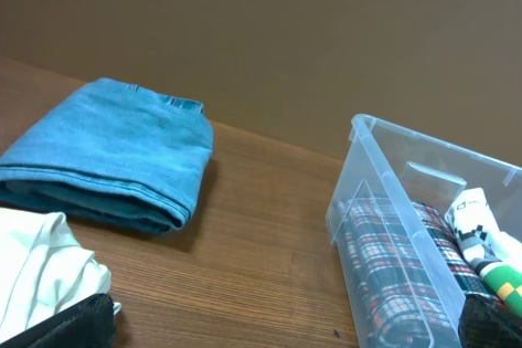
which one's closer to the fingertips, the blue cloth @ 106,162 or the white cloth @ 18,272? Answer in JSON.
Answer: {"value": "white cloth"}
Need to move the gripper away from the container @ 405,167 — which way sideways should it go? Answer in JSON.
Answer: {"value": "left"}
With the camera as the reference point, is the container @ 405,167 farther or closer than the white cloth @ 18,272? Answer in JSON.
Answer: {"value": "farther"}
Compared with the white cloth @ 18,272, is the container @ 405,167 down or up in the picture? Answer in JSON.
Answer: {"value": "up"}
